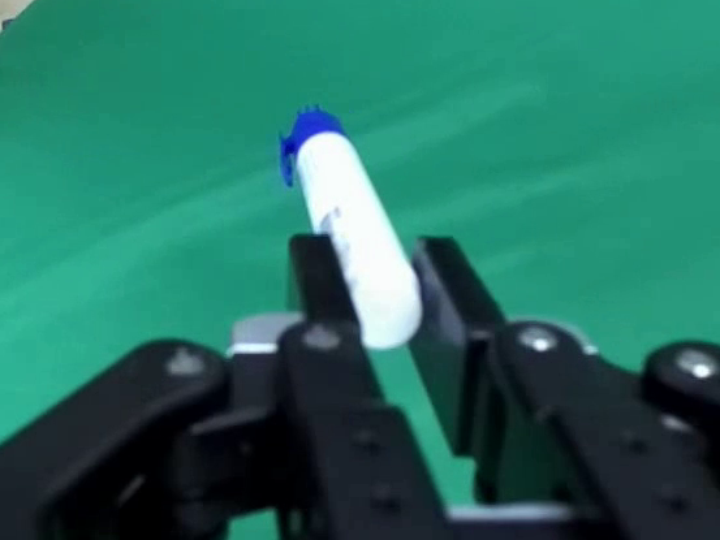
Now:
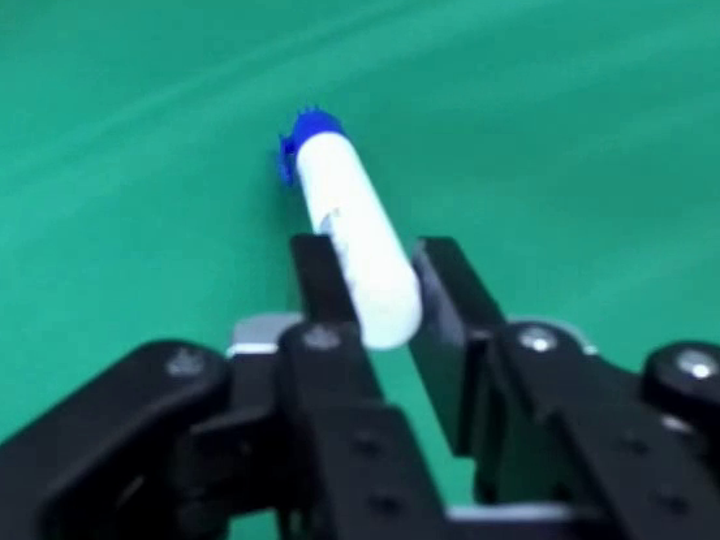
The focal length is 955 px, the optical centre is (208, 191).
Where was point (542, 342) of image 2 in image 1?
on the gripper
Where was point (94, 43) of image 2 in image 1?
[28, 171]
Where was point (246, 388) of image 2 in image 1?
on the gripper
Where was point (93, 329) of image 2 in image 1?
hidden
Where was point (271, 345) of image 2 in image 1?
on the gripper
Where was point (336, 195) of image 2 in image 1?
moved
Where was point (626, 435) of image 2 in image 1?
on the gripper
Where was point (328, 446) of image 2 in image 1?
on the gripper
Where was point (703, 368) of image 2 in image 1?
on the gripper
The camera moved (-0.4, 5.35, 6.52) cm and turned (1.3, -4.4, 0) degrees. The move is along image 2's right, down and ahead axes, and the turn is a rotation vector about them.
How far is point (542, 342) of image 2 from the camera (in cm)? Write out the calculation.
Same point in image 1: it moves with the camera, so can't triangulate
Depth by eye ≈ 12.7 cm
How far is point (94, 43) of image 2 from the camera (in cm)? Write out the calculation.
Same point in image 1: (28, 171)
Lens distortion: small
Without the rotation = (28, 171) rotated by (-1.3, 4.4, 0) degrees = (103, 193)
Shift in y = 193 − 43 = 150 px
Pixels from centre = 193 − 191 = 2 px
Depth = (focal length × move down − pixels from centre × move ahead) ÷ shift = (955 × 5.35 − 2 × 6.52) ÷ 150 = (5109.25 − 13.04) ÷ 150 = 5096.21 ÷ 150 = 34.0 cm
